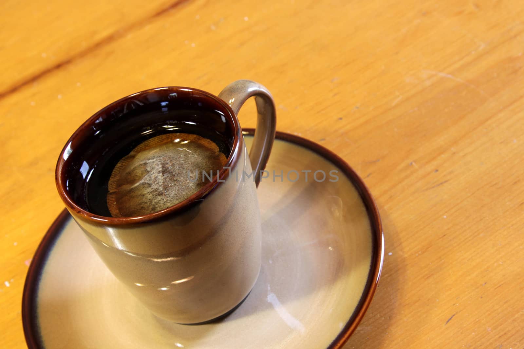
Q: Does the spot at pixel (164, 147) or the mug rim at (163, 212) sit farther from the camera?
A: The spot at pixel (164, 147).
Q: Estimate depth: the spot at pixel (456, 196). Round it. Spell it out.
A: Thirty-eight centimetres.
Q: Depth comparison between the tea bag and the spot at pixel (332, 112): which is farther?
A: The spot at pixel (332, 112).
Q: Depth to the spot at pixel (265, 279), please. Round it. Spell it out.
A: Thirty-five centimetres.
